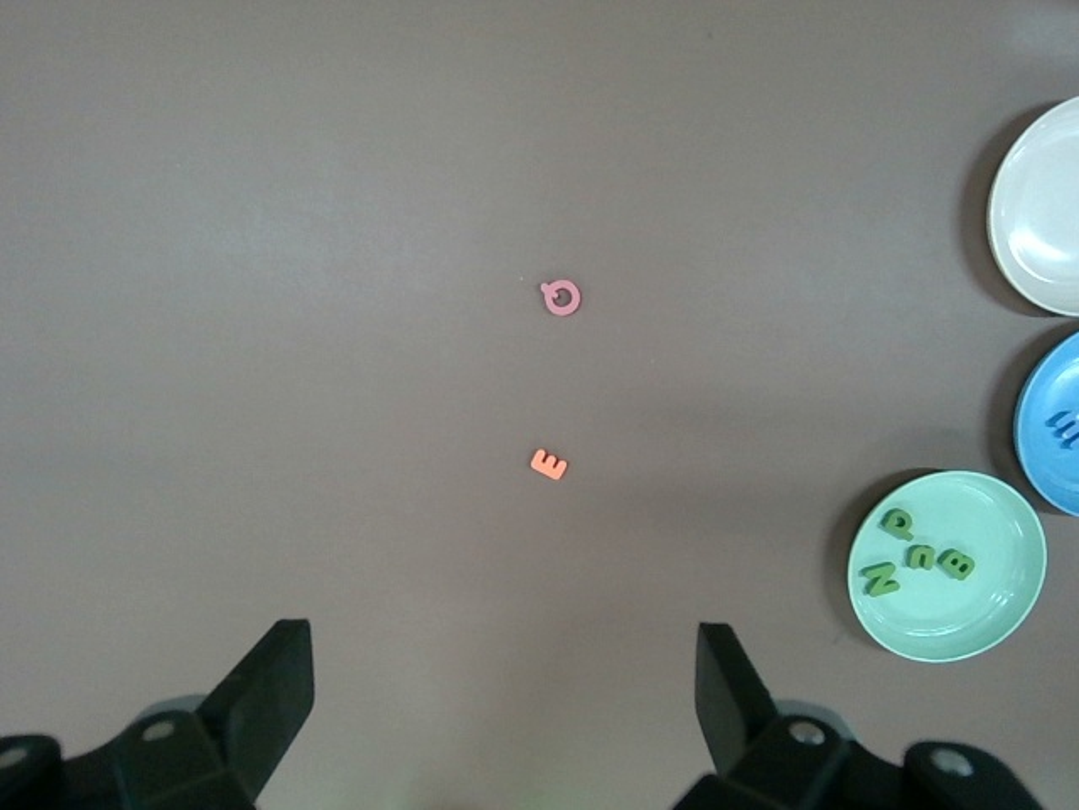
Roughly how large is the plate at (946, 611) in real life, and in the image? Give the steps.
Real size ≈ 19.7 cm
Edge pixels: (855, 612), (1038, 520)
Size in the image = √((1038 − 855)² + (612 − 520)²) = 205 px
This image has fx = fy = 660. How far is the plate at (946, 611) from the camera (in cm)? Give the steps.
Distance = focal length × real size / size in the image = 660 × 19.7 / 205 = 63.4 cm
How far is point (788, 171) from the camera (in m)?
0.608
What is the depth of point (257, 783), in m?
0.124
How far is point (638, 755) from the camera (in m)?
0.694
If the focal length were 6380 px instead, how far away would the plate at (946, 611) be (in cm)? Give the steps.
Distance = focal length × real size / size in the image = 6380 × 19.7 / 205 = 613.1 cm
